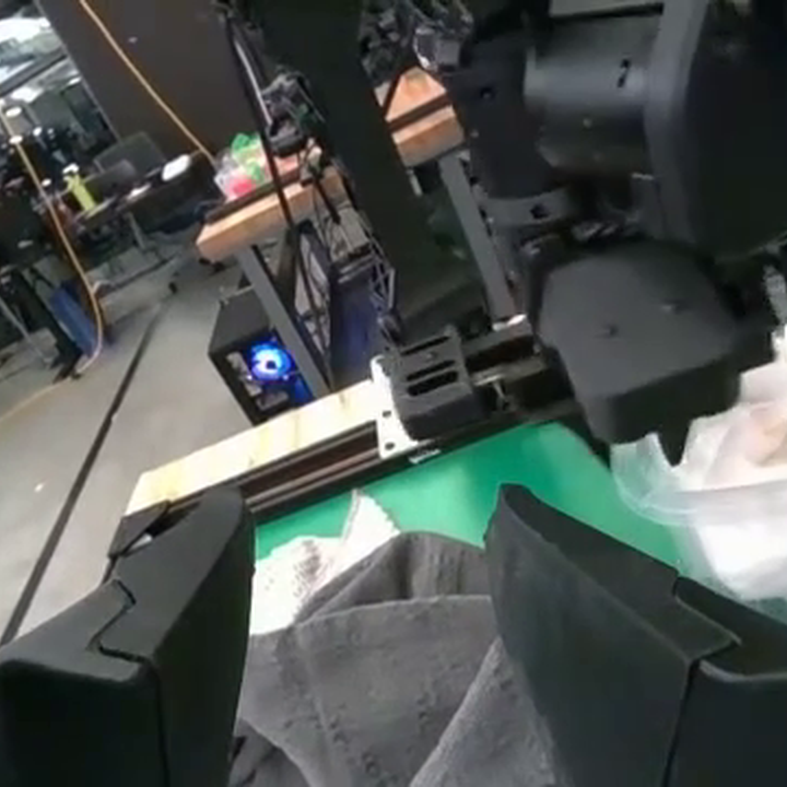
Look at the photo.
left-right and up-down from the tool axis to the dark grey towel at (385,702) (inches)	right by 1.1; down by 7.2
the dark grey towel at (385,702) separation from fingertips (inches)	9.6
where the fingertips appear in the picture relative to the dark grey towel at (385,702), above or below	above
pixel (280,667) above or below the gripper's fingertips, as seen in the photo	below
